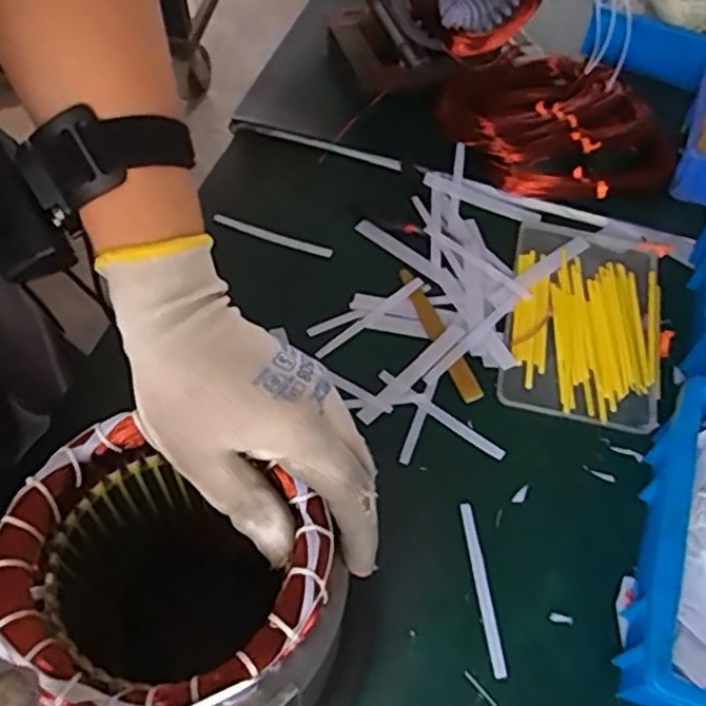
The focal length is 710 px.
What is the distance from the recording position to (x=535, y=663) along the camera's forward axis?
1.448 ft

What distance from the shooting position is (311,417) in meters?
0.30

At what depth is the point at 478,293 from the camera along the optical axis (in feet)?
1.92

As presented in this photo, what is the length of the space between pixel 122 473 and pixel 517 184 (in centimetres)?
44.7

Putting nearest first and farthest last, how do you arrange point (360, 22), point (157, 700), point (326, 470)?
1. point (157, 700)
2. point (326, 470)
3. point (360, 22)

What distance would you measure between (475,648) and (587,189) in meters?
0.40

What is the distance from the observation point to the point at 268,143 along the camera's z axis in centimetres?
67.7

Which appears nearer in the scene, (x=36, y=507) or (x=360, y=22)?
(x=36, y=507)

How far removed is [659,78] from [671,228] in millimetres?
218

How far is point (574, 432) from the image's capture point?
52.5 cm

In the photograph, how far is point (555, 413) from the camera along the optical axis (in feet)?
1.74

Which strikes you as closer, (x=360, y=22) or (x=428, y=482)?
(x=428, y=482)

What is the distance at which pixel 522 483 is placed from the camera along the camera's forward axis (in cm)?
50.3

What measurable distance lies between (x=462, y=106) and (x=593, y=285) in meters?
0.20

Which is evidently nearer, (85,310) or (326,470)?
(326,470)

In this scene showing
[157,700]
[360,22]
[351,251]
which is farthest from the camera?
[360,22]

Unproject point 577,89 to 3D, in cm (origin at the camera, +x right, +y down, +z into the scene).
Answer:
(21.8, -25.6, 68.4)

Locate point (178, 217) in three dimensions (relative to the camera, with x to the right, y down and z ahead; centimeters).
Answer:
(-7.7, -6.0, 31.7)

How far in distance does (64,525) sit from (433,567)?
0.24 metres

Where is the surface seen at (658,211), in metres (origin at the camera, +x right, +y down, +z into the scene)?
(0.277, -0.129, 0.641)

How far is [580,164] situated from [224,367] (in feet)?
1.49

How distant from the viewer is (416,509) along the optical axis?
494 mm

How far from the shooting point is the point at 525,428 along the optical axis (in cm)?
52.4
